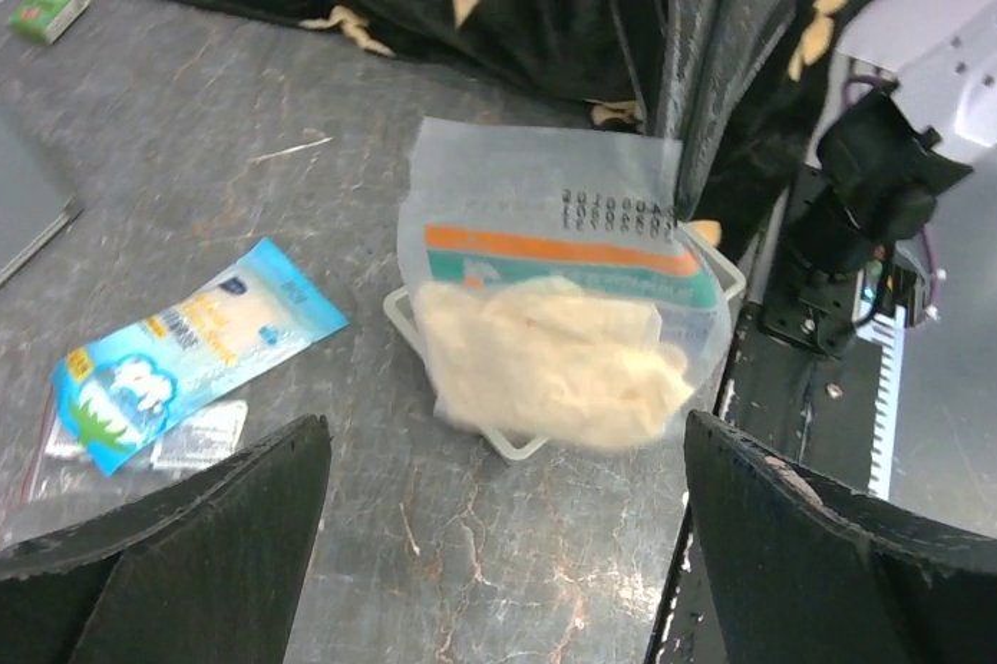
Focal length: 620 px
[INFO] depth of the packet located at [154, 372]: 38.0 centimetres.
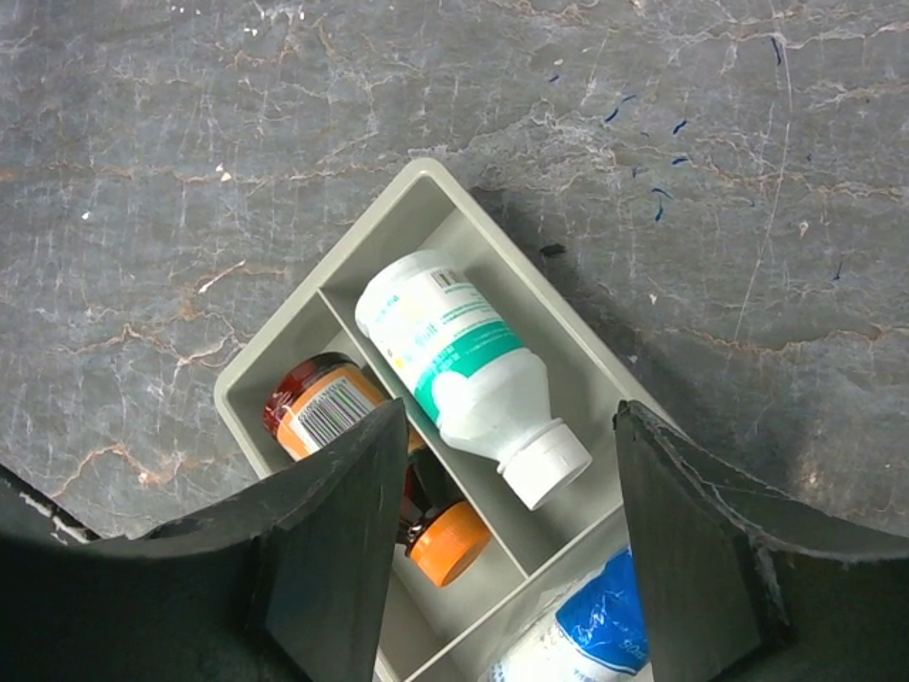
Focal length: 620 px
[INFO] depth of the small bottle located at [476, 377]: 20.9 centimetres.
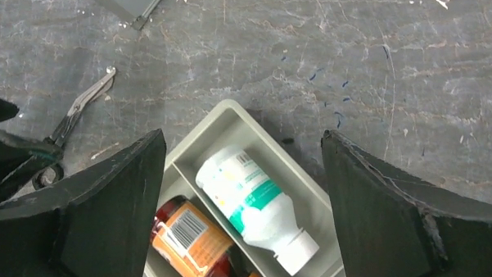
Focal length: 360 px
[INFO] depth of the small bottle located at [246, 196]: 25.2 centimetres.
